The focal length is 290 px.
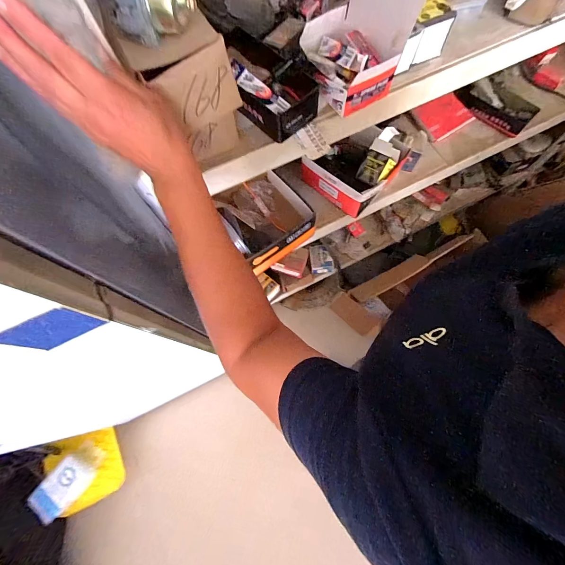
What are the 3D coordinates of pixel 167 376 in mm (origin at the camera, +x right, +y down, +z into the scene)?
(-512, 417, 1286)

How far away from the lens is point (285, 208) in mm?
788

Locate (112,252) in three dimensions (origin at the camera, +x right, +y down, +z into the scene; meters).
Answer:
(-0.412, -0.073, 0.703)

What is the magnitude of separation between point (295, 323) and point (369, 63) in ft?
3.432

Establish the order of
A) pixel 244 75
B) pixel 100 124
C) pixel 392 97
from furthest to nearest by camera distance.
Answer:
pixel 392 97 → pixel 244 75 → pixel 100 124

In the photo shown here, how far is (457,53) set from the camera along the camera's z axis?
490mm

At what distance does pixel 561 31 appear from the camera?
1.714 ft

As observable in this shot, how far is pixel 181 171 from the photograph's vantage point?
30.9 centimetres

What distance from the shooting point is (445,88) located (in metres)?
0.513

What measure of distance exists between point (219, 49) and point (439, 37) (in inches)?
15.33

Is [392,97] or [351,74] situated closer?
[351,74]

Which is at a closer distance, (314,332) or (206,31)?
(206,31)

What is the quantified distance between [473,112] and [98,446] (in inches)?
69.87

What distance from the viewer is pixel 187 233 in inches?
12.58

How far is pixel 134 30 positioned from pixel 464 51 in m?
0.520

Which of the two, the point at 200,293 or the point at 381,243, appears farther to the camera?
the point at 381,243

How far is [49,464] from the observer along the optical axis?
1.052 meters

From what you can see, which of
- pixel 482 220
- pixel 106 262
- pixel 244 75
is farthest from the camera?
pixel 482 220

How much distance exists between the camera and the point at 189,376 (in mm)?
1358

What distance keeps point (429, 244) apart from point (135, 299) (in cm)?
128.2

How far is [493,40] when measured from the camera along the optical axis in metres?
0.504

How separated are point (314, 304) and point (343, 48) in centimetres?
107.0

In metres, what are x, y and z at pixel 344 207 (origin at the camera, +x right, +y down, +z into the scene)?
(0.172, -0.209, 0.801)
